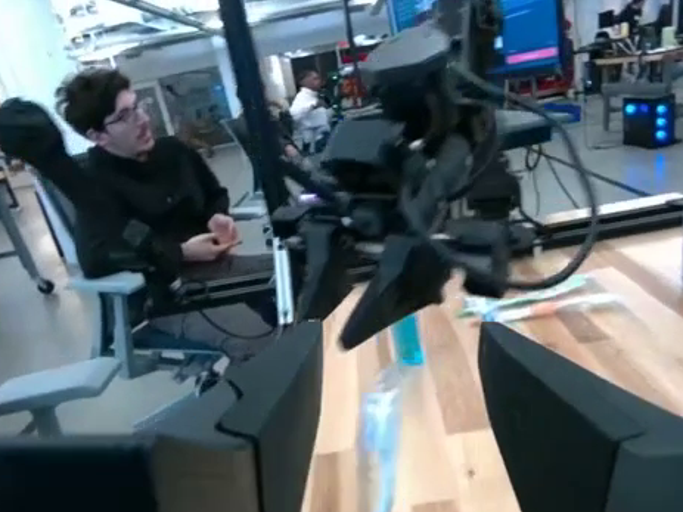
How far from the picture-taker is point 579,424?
2.51 inches

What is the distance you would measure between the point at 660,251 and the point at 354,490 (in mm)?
618

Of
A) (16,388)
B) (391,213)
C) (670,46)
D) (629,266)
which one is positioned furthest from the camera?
(670,46)

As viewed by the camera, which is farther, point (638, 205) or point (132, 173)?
point (132, 173)

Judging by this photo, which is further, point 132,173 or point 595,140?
point 595,140

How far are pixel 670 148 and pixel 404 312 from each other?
5441 mm

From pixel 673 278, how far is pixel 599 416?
725 mm

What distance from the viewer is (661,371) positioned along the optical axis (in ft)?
1.57

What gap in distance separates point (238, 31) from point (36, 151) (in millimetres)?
328

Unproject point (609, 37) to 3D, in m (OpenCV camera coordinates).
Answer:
(3.213, -2.611, 5.608)

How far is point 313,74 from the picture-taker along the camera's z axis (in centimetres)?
529.6

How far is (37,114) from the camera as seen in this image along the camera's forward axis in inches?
25.50

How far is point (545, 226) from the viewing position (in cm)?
85.4

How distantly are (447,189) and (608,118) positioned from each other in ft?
20.70

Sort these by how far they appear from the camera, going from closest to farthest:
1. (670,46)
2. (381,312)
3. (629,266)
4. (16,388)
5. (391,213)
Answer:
(381,312)
(391,213)
(629,266)
(16,388)
(670,46)

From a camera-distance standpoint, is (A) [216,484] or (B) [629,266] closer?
(A) [216,484]

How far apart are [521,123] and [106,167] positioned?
4.021ft

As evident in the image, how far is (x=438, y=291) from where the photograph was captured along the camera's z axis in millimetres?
322

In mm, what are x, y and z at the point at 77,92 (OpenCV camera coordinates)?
(-748, -465, 1379)

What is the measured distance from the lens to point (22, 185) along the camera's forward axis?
5.64m

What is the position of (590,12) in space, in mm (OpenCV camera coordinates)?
(2979, -2906, 5608)

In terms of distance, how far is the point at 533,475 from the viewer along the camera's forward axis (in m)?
0.08

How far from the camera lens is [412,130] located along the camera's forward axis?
35.7cm
